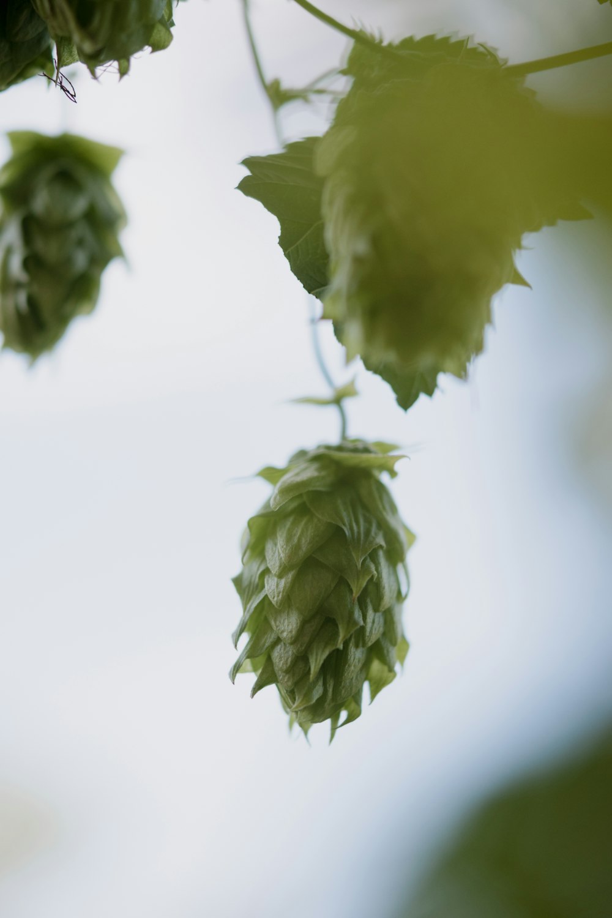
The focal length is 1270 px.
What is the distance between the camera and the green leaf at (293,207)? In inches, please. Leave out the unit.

7.7

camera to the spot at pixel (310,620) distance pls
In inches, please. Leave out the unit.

8.1

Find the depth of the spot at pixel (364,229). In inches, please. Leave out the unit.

5.9

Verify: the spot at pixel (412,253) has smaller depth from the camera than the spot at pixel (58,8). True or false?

true

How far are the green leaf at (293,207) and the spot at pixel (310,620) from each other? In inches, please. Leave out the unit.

2.6

